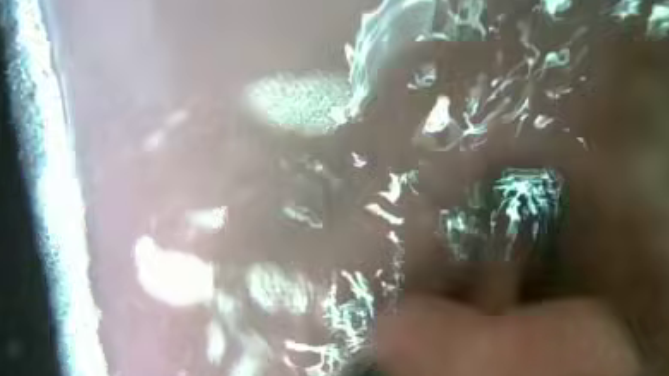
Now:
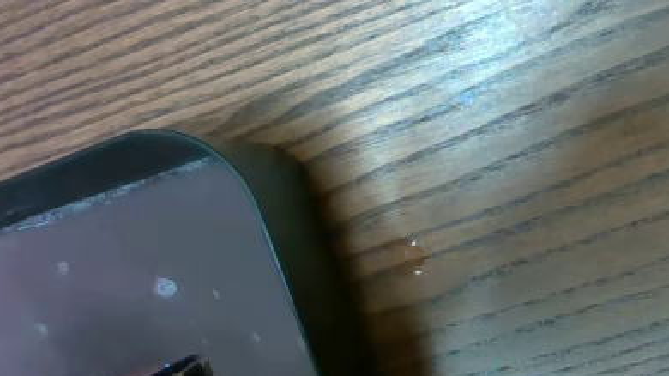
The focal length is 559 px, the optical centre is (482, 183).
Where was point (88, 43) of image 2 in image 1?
out of view
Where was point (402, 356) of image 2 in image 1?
out of view
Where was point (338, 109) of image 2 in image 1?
out of view
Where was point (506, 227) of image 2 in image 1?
out of view
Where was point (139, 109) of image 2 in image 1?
out of view
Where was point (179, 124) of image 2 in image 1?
out of view
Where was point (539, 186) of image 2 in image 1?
out of view
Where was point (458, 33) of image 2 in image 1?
out of view
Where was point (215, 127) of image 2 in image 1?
out of view
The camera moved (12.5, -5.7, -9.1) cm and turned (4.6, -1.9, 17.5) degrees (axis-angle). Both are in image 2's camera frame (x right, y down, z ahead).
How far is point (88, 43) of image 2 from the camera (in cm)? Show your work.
In image 1: out of view, so can't triangulate
Estimated depth: about 16.8 cm
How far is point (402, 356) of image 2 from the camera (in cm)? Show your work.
In image 1: out of view, so can't triangulate
Estimated depth: about 17.2 cm
